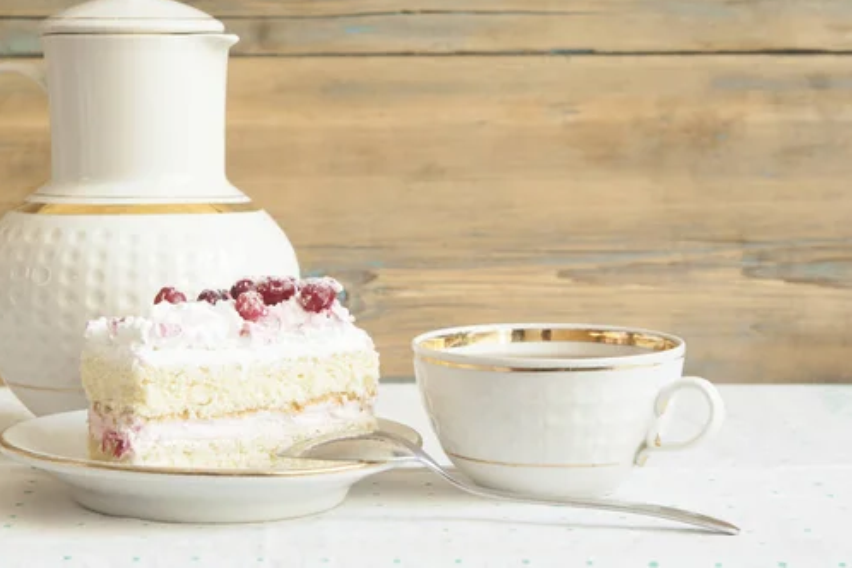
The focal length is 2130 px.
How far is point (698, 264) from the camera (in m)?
1.093
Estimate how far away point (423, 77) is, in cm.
107.3
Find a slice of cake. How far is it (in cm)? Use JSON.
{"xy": [226, 373], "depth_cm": 74.6}
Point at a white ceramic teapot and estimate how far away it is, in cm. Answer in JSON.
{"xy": [112, 183], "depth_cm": 83.7}
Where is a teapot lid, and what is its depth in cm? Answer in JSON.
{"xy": [132, 7], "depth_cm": 84.3}
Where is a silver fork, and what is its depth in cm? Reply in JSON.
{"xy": [416, 454], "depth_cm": 73.4}
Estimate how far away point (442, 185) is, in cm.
107.9
